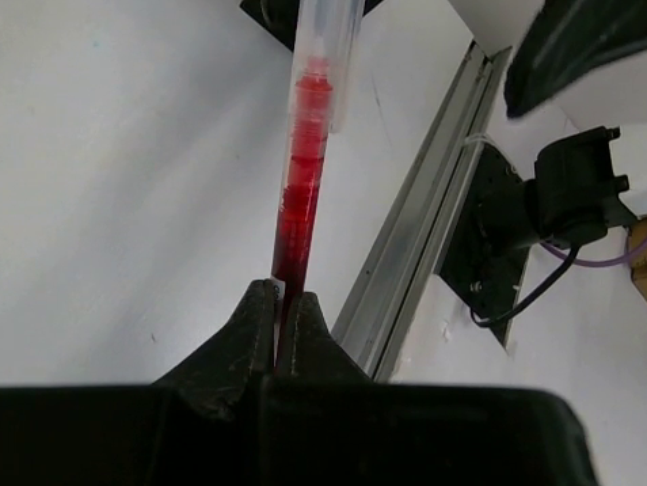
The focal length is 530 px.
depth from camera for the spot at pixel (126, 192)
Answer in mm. 329 mm
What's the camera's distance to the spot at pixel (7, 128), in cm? 29.3 cm
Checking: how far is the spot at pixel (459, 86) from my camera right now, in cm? 63.2 cm
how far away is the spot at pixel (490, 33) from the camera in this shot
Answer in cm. 71.8 cm
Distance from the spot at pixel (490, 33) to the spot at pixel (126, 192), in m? 0.578 m
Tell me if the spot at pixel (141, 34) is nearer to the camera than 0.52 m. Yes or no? yes
